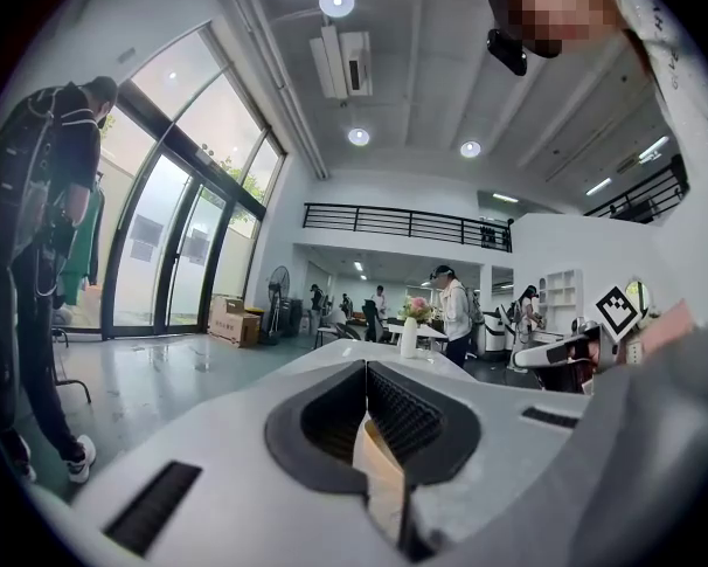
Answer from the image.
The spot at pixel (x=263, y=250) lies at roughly 3.40 metres from the camera.
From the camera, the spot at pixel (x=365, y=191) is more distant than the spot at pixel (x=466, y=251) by 0.74 metres.
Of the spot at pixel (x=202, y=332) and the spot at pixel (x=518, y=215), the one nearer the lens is the spot at pixel (x=202, y=332).
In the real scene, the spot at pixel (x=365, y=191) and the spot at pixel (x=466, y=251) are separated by 3.19 metres, point to point.
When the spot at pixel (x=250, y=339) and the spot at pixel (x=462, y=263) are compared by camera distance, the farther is the spot at pixel (x=462, y=263).
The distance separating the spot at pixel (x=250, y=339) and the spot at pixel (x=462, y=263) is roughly 4.82 metres.
